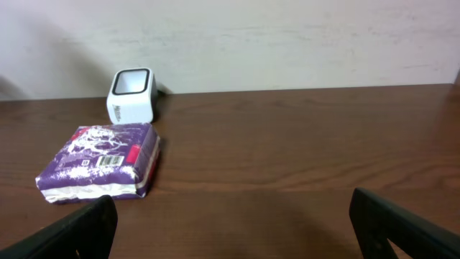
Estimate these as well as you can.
Can you tell me the distance from the gripper's fingers to the white barcode scanner at 130,98?
A. 61.7 centimetres
B. 42.5 centimetres
-> B. 42.5 centimetres
how far to the purple packet at 103,164 from the fingertips
A. 25.6 centimetres
B. 50.9 centimetres
-> A. 25.6 centimetres
